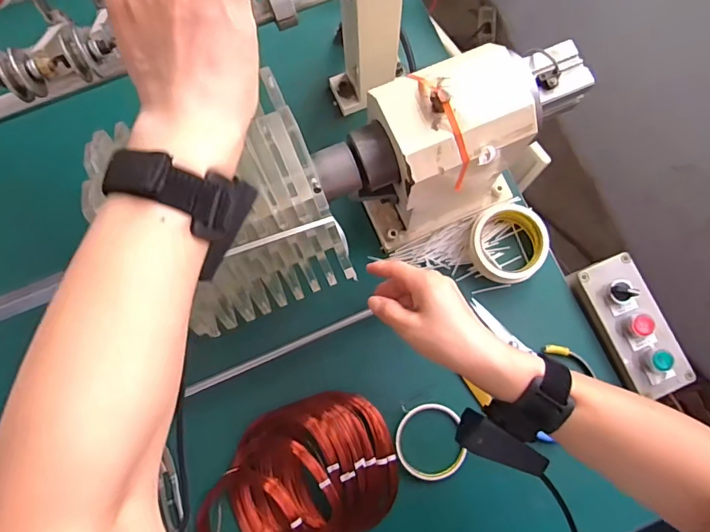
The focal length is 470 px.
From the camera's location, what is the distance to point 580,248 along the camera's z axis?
160.1 cm

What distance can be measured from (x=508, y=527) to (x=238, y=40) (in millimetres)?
544

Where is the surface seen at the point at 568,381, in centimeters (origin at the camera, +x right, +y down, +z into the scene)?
(16.1, 8.7, 34.3)

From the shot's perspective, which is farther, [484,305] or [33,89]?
[484,305]

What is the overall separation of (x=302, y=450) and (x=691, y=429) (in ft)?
1.254

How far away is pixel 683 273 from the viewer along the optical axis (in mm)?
1281

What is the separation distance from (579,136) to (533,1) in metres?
0.440

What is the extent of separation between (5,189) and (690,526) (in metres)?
0.885

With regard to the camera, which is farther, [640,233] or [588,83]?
[640,233]

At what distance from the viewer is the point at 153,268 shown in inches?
8.84

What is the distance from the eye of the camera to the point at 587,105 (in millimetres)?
1416

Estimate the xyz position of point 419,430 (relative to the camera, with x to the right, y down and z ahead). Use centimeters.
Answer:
(7.9, 19.9, 56.1)

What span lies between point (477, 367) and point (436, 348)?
3.3 cm

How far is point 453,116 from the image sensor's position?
404mm

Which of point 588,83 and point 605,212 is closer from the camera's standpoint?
point 588,83

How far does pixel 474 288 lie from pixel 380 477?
258 millimetres

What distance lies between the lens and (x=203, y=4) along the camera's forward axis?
0.786ft

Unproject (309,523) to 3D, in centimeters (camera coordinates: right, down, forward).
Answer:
(-5.0, 28.9, 52.5)

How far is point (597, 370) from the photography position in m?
0.583

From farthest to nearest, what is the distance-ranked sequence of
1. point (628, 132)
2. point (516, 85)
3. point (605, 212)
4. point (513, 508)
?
1. point (605, 212)
2. point (628, 132)
3. point (513, 508)
4. point (516, 85)

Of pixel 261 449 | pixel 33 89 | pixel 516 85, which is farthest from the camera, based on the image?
pixel 261 449

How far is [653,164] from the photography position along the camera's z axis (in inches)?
48.76

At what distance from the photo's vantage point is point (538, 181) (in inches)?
64.66
